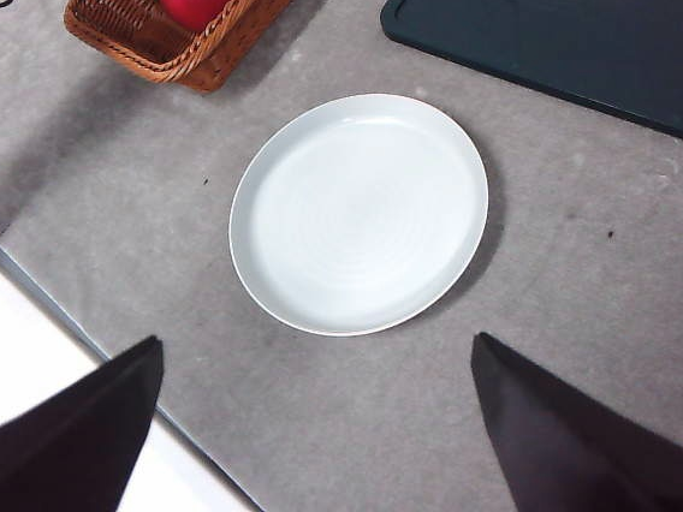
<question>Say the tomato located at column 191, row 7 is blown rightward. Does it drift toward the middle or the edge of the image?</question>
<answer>the middle</answer>
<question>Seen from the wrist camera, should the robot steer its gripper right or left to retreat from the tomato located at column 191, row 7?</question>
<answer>right</answer>
